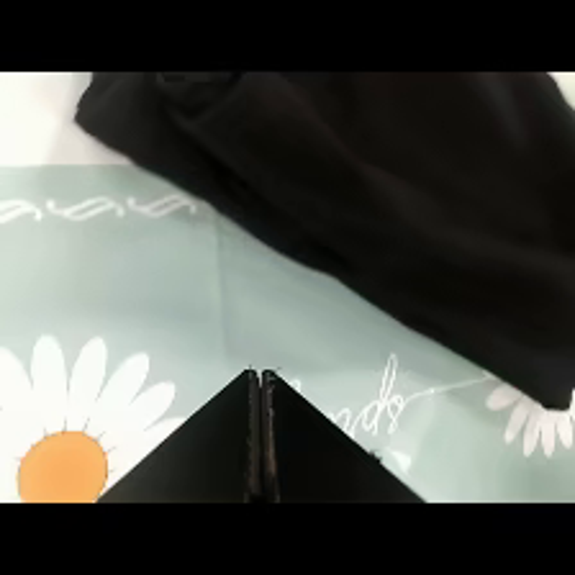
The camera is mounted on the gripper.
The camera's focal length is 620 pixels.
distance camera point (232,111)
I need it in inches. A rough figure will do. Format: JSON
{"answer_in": 11}
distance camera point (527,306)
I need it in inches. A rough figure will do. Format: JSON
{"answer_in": 15}
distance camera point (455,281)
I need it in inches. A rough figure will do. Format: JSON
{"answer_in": 14}
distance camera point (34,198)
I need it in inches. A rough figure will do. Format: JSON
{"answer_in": 10}
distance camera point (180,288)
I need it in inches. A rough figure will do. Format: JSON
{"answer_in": 11}
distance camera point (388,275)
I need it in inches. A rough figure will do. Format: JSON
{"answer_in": 13}
